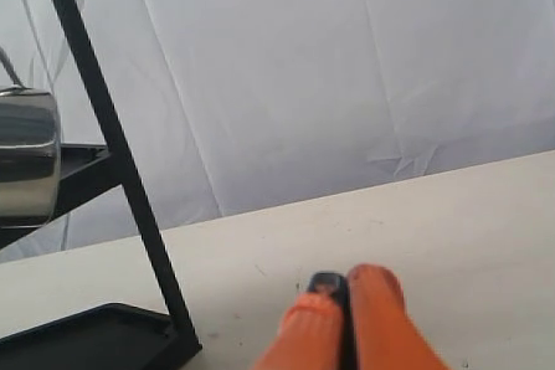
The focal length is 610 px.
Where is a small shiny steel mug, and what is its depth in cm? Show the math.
Position in the image: (8, 124)
Edge pixels: (8, 87), (8, 226)
Apparent size = 226 - 87 = 139 px
Real size ≈ 7.4 cm
Depth = focal length · real size / apparent size = 610 · 7.4 / 139 = 32.5 cm
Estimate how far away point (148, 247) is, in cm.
44.4
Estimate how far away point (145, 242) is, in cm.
44.3
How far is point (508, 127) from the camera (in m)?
0.73
